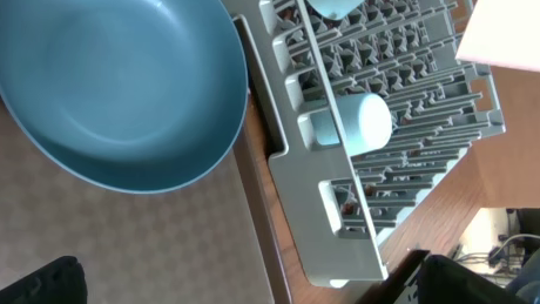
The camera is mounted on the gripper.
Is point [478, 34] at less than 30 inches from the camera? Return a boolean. true
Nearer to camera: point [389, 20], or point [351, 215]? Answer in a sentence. Of point [389, 20] and point [351, 215], the shallower in depth is point [351, 215].
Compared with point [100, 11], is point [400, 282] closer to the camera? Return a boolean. false
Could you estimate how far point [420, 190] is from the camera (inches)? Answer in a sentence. From where the picture was taken, point [420, 190] is about 21.4 inches away.
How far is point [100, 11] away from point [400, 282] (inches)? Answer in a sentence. Measured in 3D, the distance from point [100, 11] to point [400, 282] is 20.5 inches.
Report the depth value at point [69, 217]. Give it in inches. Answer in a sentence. Along the camera's viewing axis, point [69, 217] is 10.9 inches out.
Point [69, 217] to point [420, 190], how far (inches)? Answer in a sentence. The distance from point [69, 217] to point [420, 190] is 17.6 inches.
